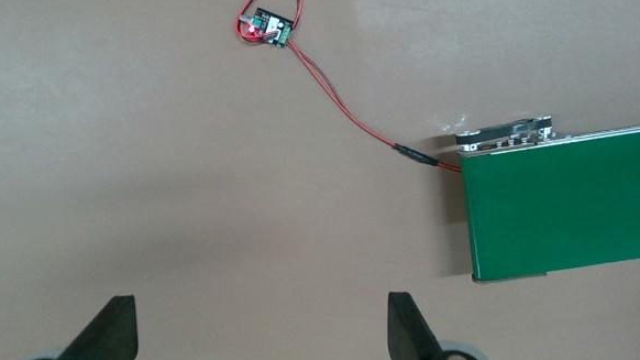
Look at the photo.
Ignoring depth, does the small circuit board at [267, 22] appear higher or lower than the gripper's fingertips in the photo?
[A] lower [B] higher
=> [B] higher
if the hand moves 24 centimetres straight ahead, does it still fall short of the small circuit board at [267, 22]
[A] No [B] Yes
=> [B] Yes
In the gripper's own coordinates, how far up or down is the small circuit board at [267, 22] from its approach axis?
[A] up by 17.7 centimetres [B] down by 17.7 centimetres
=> [A] up by 17.7 centimetres
